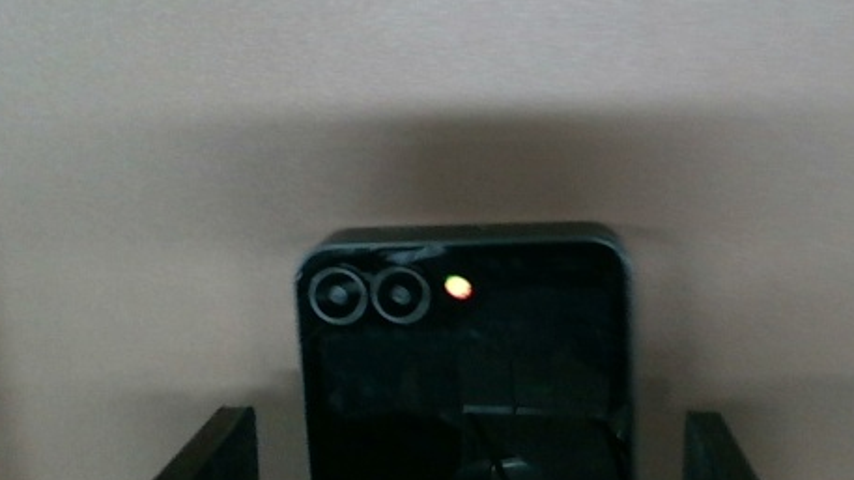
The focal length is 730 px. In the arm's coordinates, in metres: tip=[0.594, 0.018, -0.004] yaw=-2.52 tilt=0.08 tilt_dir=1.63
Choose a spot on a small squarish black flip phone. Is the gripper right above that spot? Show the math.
Small squarish black flip phone: at (468, 419)
Spot straight below the gripper: (472, 427)
Error right in the image ~ 0.002 m
Error up in the image ~ 0.011 m
Image right, in the arm's axes = (cos(yaw), sin(yaw)) = (cos(-2.52), sin(-2.52)) = (-0.813, -0.582)
Image up, in the arm's axes = (-sin(yaw), cos(yaw)) = (0.582, -0.813)
Move = error right * image right + error up * image up = 0.002 * (-0.813, -0.582) + 0.011 * (0.582, -0.813) = (0.005, -0.010) m
Goal = tip + move = (0.594, 0.018) + (0.005, -0.010) = (0.599, 0.008) m
Length of the move = sqrt(0.005**2 + (-0.010)**2) = 0.011 m
Lined up (within 0.02 m)? 0.011 < 0.02, so yes
